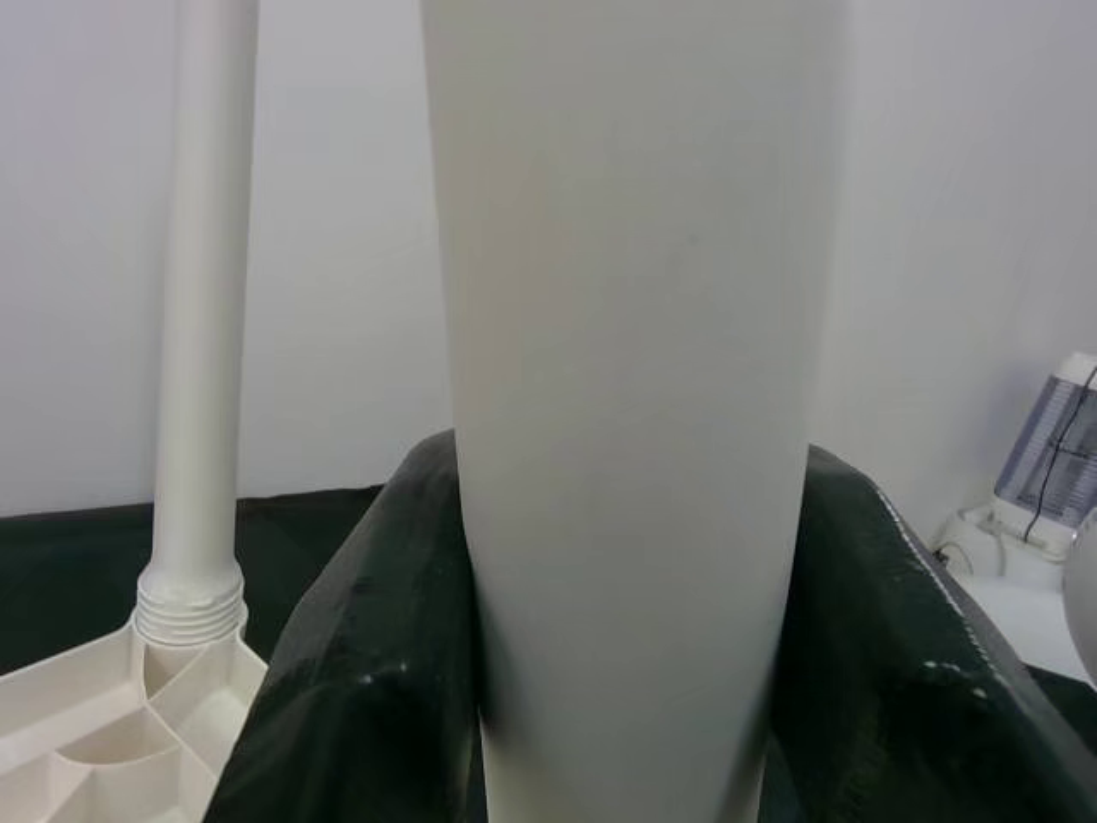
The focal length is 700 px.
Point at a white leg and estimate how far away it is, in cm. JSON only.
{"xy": [635, 150], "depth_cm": 5.3}
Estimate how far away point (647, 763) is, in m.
0.067
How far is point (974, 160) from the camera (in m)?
0.801
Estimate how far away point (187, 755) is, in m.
0.304
